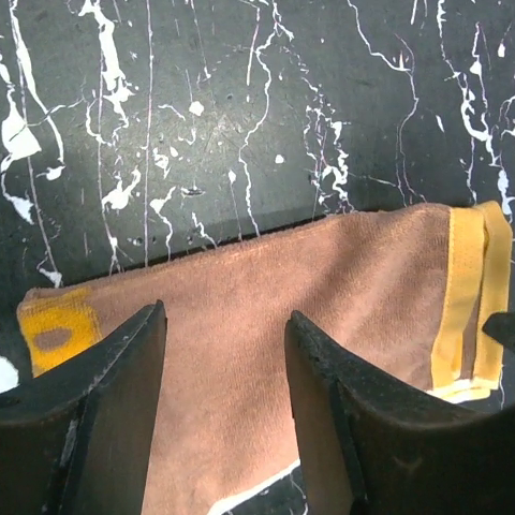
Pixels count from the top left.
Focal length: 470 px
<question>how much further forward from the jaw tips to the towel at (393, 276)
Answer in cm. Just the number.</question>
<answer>5.9</answer>
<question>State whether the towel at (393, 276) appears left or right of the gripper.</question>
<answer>right</answer>
